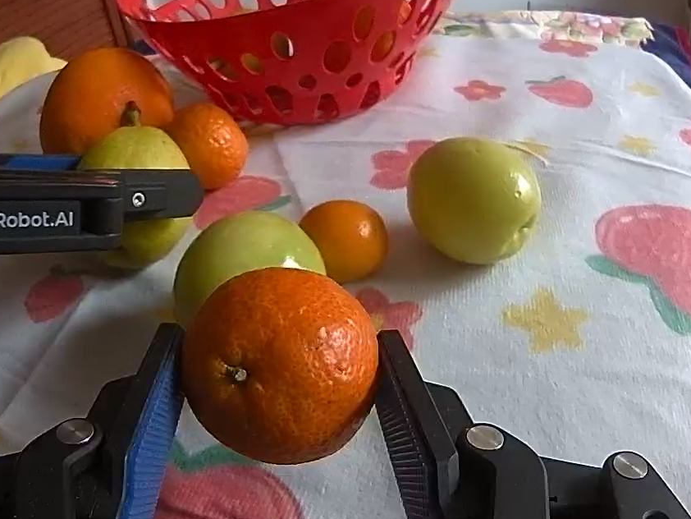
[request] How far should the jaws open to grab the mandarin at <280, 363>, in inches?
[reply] 1.6 in.
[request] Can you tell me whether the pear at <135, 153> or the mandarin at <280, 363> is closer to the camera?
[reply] The mandarin.
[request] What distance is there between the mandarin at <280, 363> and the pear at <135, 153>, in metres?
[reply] 0.137 m.
